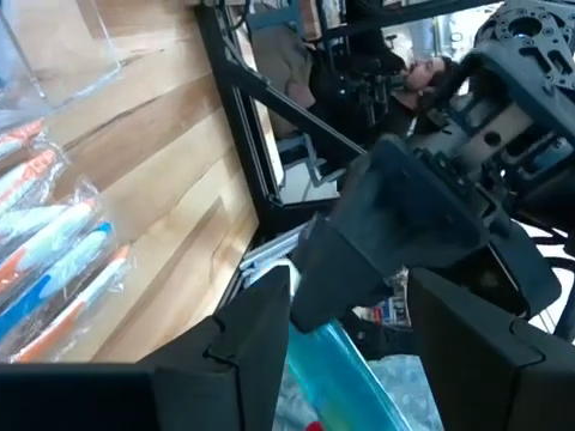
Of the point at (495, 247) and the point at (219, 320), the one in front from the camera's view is the point at (219, 320).
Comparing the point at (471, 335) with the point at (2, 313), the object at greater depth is the point at (2, 313).
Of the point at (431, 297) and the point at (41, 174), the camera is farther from the point at (41, 174).
